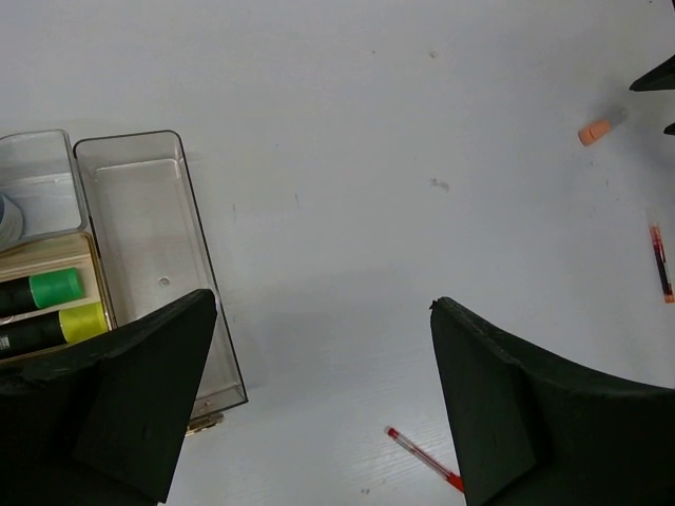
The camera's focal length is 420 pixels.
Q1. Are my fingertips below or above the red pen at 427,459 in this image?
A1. Above

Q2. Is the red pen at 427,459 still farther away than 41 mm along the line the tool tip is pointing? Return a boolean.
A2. False

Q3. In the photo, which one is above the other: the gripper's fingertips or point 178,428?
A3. The gripper's fingertips

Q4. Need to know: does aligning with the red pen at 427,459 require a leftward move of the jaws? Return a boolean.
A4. False

